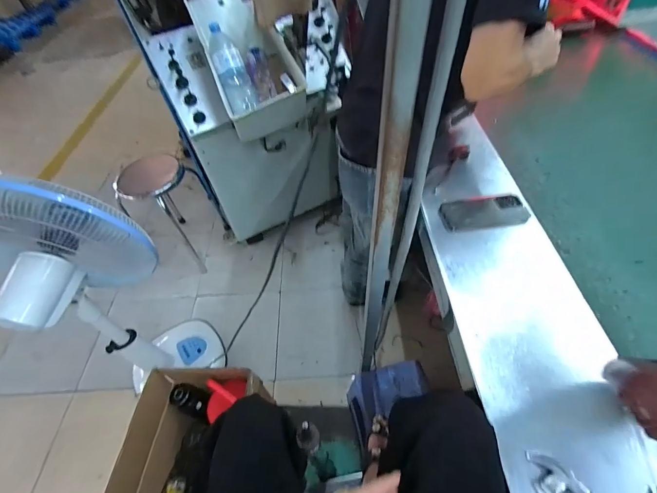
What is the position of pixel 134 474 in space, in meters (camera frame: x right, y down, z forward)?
(-0.526, 0.618, 0.881)

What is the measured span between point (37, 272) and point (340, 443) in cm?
101.0

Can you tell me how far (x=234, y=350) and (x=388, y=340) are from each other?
643 mm

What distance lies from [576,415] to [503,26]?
0.57 meters

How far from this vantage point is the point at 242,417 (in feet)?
1.62

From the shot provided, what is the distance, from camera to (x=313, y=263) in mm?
1635

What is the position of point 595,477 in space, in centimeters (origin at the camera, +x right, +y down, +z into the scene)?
(34.8, 30.0, 42.2)

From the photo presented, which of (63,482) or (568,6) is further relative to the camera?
(568,6)

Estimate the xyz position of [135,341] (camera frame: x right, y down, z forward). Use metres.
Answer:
(-0.667, 0.328, 1.123)

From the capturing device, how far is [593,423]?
45.6 cm

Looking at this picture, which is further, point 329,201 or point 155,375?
point 329,201

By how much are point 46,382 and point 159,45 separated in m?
1.36

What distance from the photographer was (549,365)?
1.670 ft

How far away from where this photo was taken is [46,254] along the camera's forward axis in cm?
75.6

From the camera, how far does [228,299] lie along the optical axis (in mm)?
1580

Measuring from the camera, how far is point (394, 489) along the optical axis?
32.4 cm

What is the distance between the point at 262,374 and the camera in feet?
4.28

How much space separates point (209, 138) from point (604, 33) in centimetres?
164.4

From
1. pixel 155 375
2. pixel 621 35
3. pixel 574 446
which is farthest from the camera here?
pixel 621 35

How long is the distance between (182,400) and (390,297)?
789mm

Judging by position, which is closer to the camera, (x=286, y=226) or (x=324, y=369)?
(x=324, y=369)

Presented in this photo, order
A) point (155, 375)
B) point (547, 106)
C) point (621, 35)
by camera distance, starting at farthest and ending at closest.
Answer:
point (621, 35), point (547, 106), point (155, 375)

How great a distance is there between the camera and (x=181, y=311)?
154.5 cm
